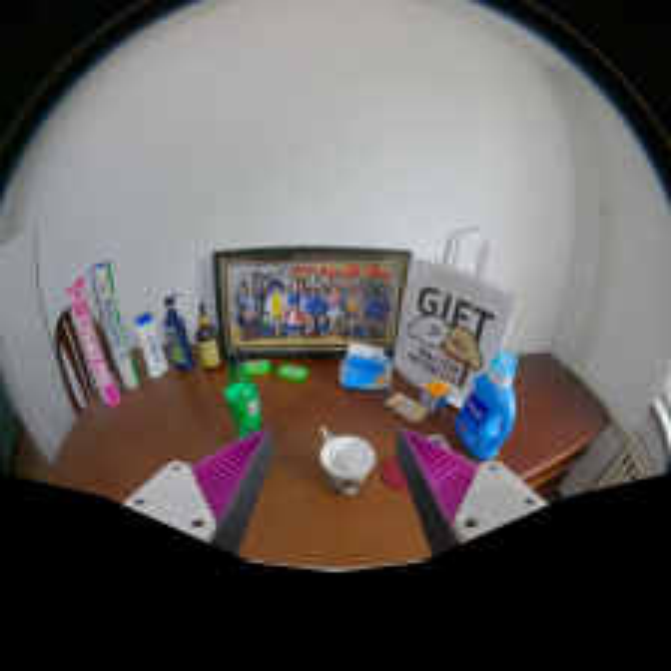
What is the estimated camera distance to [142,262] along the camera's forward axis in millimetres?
723

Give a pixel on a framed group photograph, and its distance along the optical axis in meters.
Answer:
[313,301], 0.808 meters

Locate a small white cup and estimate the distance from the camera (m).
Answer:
[348,459], 0.454 m

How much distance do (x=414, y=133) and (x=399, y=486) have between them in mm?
986

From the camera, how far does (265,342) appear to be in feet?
2.732

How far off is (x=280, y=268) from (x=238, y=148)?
428 millimetres

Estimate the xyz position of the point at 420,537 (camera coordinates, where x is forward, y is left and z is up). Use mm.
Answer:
(336, -150, -359)

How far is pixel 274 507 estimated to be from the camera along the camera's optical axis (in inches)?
15.52

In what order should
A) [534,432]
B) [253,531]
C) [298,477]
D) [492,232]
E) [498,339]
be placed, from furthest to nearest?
1. [492,232]
2. [534,432]
3. [498,339]
4. [298,477]
5. [253,531]

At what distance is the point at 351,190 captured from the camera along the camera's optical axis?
72.2 cm

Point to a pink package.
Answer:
(91, 336)

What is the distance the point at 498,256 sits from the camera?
84.3 cm

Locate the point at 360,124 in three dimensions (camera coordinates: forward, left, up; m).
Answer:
(0.616, -0.078, 0.657)

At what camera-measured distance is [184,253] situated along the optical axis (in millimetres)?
743

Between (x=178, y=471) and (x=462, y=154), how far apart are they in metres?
1.037

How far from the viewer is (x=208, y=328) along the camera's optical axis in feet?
2.369

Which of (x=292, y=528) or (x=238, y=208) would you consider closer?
(x=292, y=528)

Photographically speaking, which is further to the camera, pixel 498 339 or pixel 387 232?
pixel 387 232

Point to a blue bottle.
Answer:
(489,411)

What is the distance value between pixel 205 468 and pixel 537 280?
4.238 feet

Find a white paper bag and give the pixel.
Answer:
(456, 319)

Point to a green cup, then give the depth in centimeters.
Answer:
(244, 402), 43.0 centimeters

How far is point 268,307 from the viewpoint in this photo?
0.799 metres
